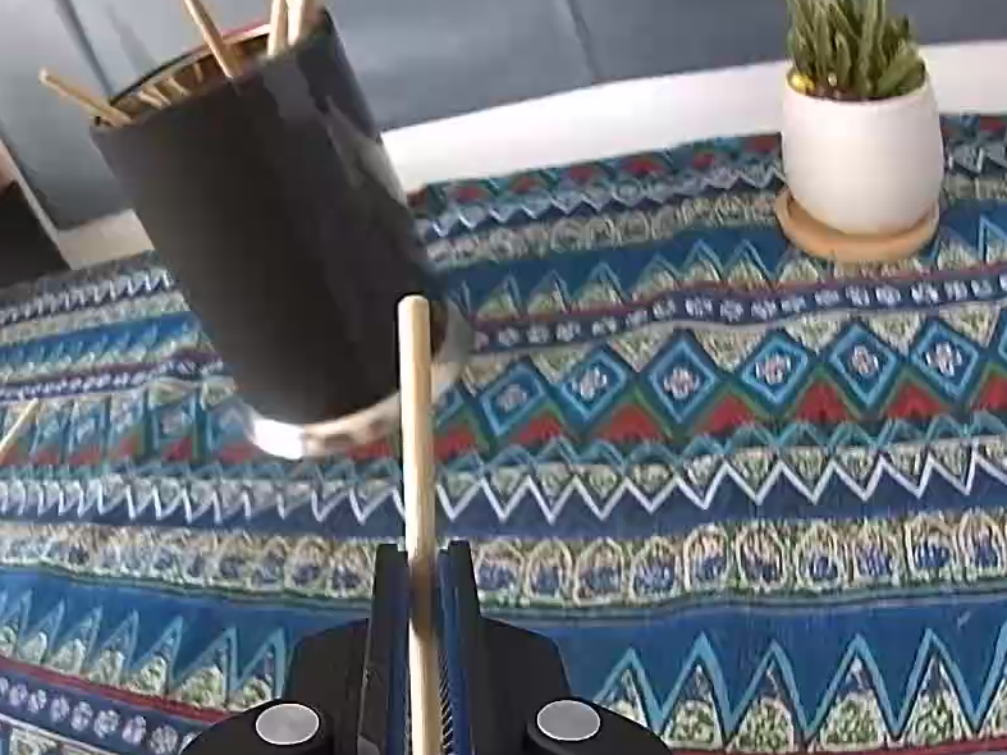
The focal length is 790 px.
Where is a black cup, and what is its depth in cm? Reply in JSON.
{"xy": [261, 183], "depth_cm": 27.3}
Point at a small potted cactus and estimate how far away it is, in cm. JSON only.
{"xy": [857, 97], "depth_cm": 28.1}
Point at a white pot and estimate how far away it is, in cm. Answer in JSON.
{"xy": [857, 160], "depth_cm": 28.1}
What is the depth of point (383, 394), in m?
0.335
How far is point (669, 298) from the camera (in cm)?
33.1
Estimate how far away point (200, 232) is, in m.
0.286
